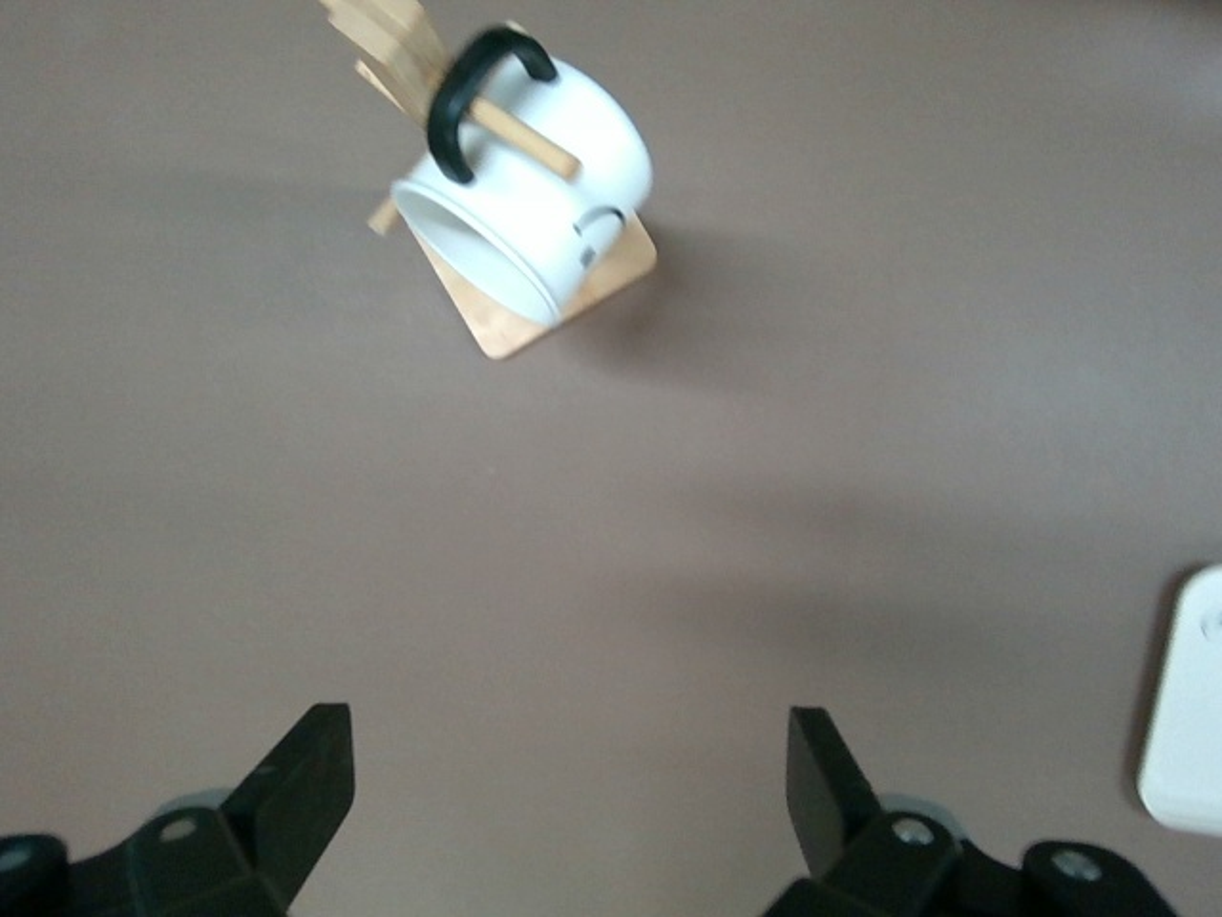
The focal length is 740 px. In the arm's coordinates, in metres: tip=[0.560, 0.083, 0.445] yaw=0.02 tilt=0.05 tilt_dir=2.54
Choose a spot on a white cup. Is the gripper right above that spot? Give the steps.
White cup: pixel (524, 230)
Going straight down, the gripper lands at: (630, 510)
Gap right in the image: about -0.033 m
Gap up in the image: about 0.154 m
Image right, in the arm's axes = (cos(yaw), sin(yaw)) = (cos(0.02), sin(0.02)) = (1.000, 0.020)
Image up, in the arm's axes = (-sin(yaw), cos(yaw)) = (-0.020, 1.000)
Move = gap right * image right + gap up * image up = -0.033 * (1.000, 0.020) + 0.154 * (-0.020, 1.000) = (-0.036, 0.153) m
Target = tip + move = (0.560, 0.083) + (-0.036, 0.153) = (0.524, 0.236) m
Distance to move = sqrt((-0.036)^2 + 0.153^2) = 0.157 m
Lined up (within 0.02 m)? 0.157 >= 0.02, so no
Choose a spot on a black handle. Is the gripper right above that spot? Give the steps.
Black handle: pixel (499, 42)
Going straight down, the gripper lands at: (630, 510)
Gap right in the image: about -0.036 m
Gap up in the image: about 0.217 m
Image right, in the arm's axes = (cos(yaw), sin(yaw)) = (cos(0.02), sin(0.02)) = (1.000, 0.020)
Image up, in the arm's axes = (-sin(yaw), cos(yaw)) = (-0.020, 1.000)
Move = gap right * image right + gap up * image up = -0.036 * (1.000, 0.020) + 0.217 * (-0.020, 1.000) = (-0.040, 0.216) m
Target = tip + move = (0.560, 0.083) + (-0.040, 0.216) = (0.520, 0.299) m
Distance to move = sqrt((-0.040)^2 + 0.216^2) = 0.220 m
Lined up (within 0.02 m)? 0.220 >= 0.02, so no
